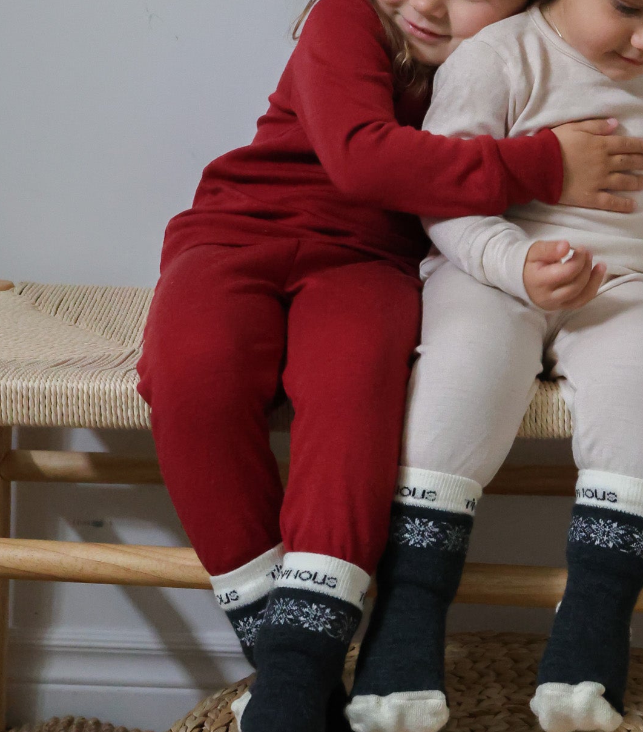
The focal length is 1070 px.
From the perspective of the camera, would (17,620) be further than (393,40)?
Yes

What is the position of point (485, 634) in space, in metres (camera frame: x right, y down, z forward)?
(0.16, 0.25, 1.00)

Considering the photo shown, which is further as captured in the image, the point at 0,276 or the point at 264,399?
the point at 0,276

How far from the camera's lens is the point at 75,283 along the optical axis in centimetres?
111

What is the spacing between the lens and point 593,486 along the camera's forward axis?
683mm

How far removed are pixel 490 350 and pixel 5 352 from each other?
1.22ft

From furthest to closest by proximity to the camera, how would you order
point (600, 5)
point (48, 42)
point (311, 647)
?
point (48, 42), point (600, 5), point (311, 647)

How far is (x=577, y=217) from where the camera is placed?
800 millimetres

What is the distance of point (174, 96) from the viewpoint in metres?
1.06

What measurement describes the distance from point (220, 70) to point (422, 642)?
2.06 feet

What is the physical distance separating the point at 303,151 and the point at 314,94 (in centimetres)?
8

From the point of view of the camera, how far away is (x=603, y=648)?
0.65m

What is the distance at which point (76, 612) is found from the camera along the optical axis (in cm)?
116

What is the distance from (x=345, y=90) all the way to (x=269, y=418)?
9.7 inches

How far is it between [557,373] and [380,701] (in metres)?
0.26

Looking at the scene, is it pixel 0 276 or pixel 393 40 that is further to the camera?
pixel 0 276

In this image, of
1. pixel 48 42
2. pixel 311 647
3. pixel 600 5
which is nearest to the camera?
pixel 311 647

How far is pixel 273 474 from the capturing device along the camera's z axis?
0.72 metres

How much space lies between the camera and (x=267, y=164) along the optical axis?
34.3 inches

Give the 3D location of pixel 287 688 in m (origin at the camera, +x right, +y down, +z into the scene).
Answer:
(-0.02, 0.19, 0.63)

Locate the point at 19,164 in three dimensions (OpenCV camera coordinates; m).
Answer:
(-0.30, -0.20, 1.09)

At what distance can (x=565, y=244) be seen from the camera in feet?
2.32

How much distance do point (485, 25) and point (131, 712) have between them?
2.62ft
